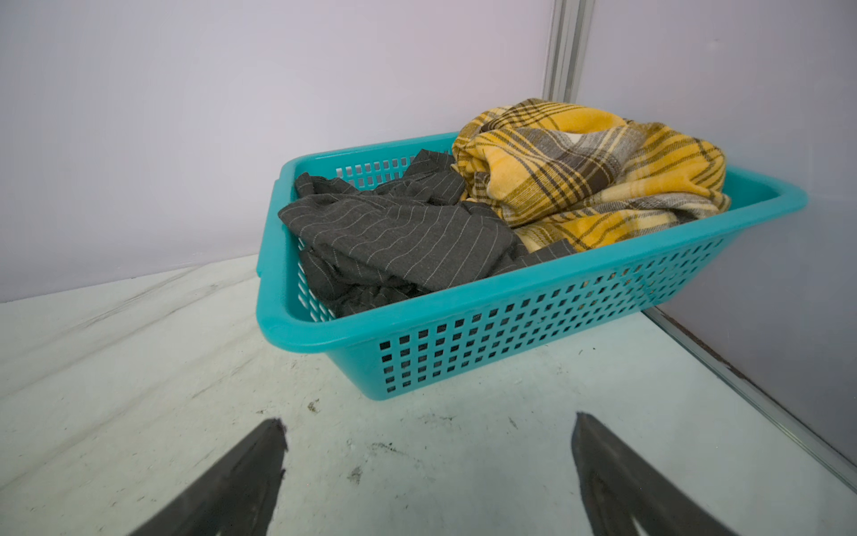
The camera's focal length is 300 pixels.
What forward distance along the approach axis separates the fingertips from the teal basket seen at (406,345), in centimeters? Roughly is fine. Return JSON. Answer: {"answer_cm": 7}
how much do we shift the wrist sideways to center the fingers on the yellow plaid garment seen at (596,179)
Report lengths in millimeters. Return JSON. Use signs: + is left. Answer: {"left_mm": -146}
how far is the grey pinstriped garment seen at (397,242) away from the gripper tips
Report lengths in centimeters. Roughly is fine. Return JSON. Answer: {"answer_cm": 12}
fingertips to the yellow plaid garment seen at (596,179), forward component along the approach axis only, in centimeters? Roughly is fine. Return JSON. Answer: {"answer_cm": 19}
